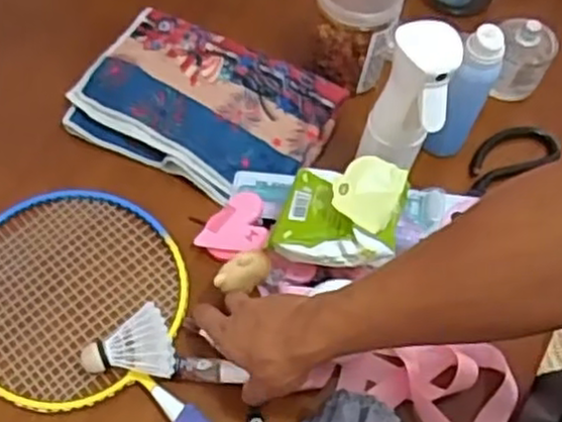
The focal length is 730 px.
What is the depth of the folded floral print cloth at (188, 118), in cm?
78.3
